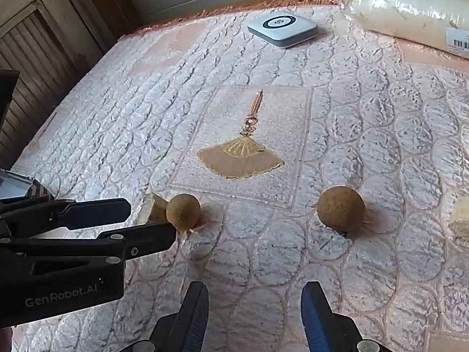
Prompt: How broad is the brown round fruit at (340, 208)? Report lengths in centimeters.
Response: Approximately 2.8 cm

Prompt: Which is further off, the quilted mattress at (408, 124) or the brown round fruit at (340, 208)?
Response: The quilted mattress

